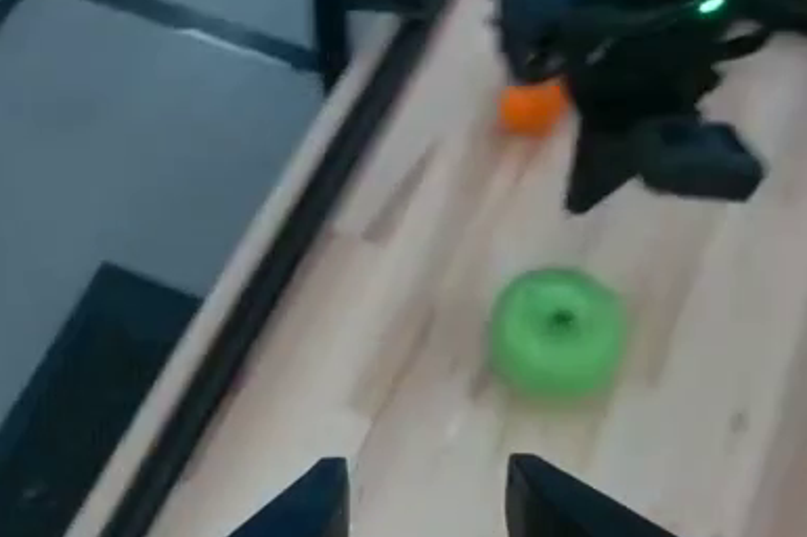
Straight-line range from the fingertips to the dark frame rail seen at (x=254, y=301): 363 millimeters.
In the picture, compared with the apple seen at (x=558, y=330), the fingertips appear lower.
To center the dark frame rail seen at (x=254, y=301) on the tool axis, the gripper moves 85 millimeters left and 57 millimeters down.
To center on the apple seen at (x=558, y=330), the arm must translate right.
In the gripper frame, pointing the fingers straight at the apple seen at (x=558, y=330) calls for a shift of 97 millimeters right and 53 millimeters down.
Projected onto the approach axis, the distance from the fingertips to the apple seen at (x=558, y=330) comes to 266 millimeters.
